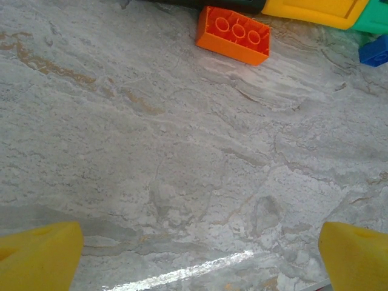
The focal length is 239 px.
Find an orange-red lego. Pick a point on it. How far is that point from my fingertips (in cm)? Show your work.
Where the fingertips would meet: pixel (200, 235), depth ≈ 9.3 cm
Orange-red lego: pixel (233, 43), depth ≈ 19.6 cm
Forward = object depth - fingertip depth = 19.6 - 9.3 = 10.3 cm
Right of the fingertips ≈ 2.9 cm
Down from the fingertips ≈ -12.0 cm
Straight-line distance = √(forward² + right² + down²) = √(10.3² + 2.9² + (-12.0)²) = 16.1 cm
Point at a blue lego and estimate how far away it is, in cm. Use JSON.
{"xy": [374, 51], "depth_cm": 28.5}
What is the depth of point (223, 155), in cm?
20.3
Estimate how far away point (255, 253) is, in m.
0.201
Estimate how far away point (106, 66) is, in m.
0.176
